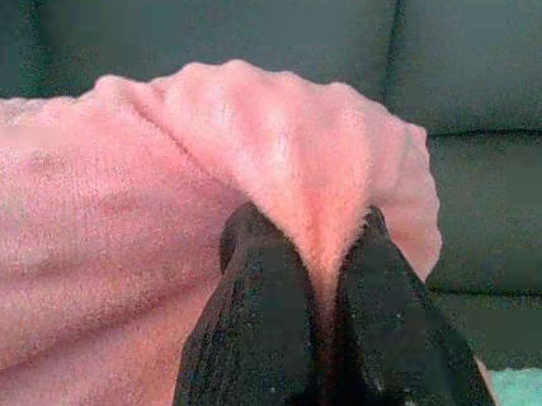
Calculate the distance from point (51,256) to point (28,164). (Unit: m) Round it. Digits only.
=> 0.02
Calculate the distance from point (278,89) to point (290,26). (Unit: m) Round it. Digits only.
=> 0.58
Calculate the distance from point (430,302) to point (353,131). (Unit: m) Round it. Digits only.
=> 0.04
